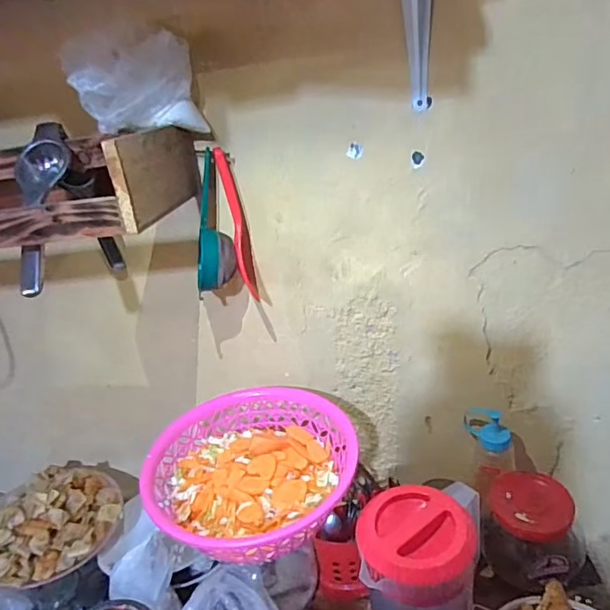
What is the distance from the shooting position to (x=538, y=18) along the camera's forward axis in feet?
1.794

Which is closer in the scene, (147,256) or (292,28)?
(292,28)

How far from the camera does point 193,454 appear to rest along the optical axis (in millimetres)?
699

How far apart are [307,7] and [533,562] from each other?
743 millimetres

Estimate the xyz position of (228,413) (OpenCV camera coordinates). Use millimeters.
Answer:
(-113, 160, 743)

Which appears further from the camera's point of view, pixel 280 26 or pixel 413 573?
pixel 280 26

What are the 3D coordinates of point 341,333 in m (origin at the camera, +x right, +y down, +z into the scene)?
(0.054, 0.042, 0.749)

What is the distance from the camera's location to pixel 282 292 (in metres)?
0.728

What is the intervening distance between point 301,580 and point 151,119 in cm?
64.7

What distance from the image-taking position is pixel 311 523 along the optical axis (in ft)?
1.799

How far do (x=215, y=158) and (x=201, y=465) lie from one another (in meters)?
0.399

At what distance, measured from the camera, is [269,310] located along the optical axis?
0.740 m

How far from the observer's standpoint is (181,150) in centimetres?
60.3

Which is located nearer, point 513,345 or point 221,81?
point 221,81

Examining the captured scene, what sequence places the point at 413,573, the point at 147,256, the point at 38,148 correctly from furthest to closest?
the point at 147,256, the point at 38,148, the point at 413,573

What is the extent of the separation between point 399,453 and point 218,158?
53.8 centimetres

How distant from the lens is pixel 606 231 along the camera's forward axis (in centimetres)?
64.8

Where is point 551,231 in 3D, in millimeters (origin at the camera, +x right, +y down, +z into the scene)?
(317, -95, 651)

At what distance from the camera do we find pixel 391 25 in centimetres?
56.3

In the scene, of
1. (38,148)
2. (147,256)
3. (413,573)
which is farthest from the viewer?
(147,256)

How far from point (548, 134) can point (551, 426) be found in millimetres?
442

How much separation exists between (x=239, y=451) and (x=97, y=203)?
1.227 ft

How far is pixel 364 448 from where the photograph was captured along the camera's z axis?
2.747 ft
